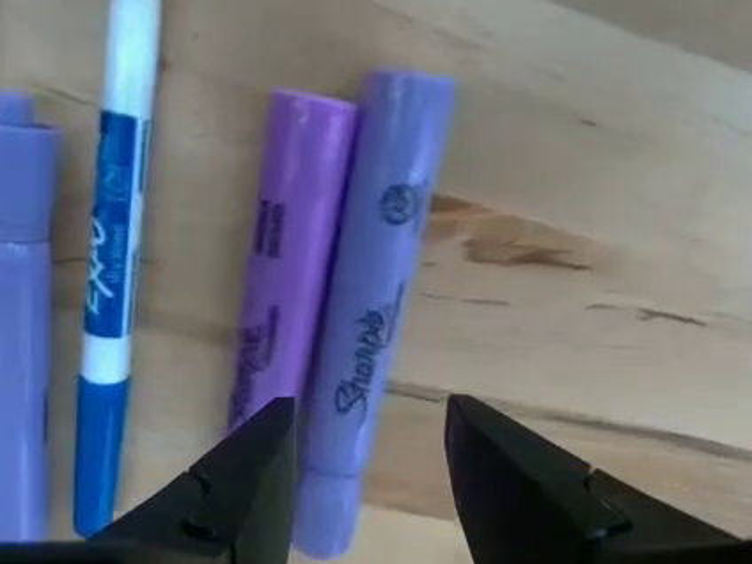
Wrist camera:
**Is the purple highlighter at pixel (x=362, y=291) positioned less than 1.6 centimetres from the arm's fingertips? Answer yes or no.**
No

